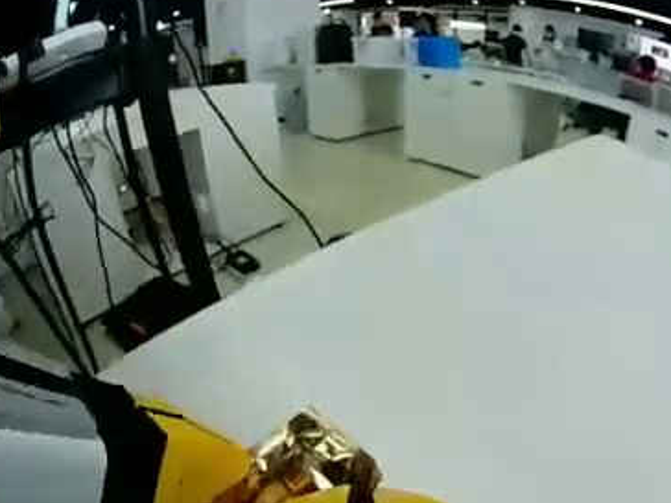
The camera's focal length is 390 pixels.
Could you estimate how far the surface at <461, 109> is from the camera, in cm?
It's 240.1 cm away.
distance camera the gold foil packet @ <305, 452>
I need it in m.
Looks like 0.133 m.
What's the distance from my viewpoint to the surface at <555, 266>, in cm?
Around 25.4 cm.
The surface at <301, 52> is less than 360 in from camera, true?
Yes
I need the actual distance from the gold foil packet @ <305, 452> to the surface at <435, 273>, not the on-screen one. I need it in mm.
It comes to 157 mm.
